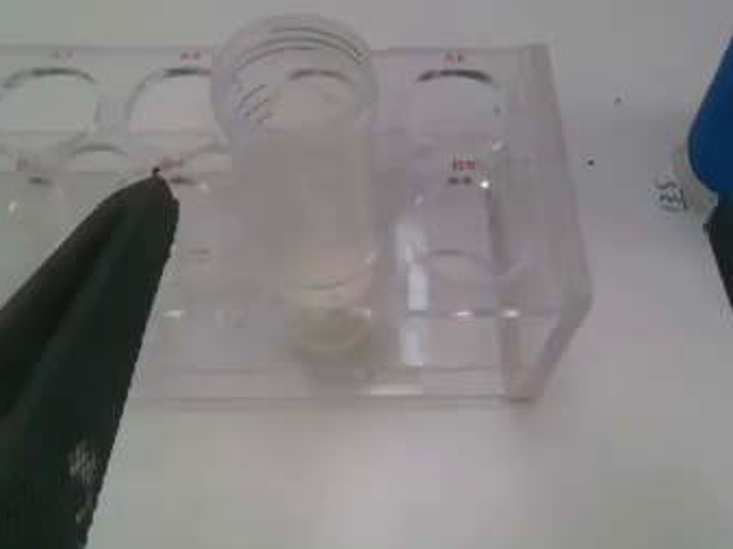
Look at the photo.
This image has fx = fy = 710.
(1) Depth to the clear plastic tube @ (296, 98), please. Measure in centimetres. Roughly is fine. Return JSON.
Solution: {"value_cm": 13}
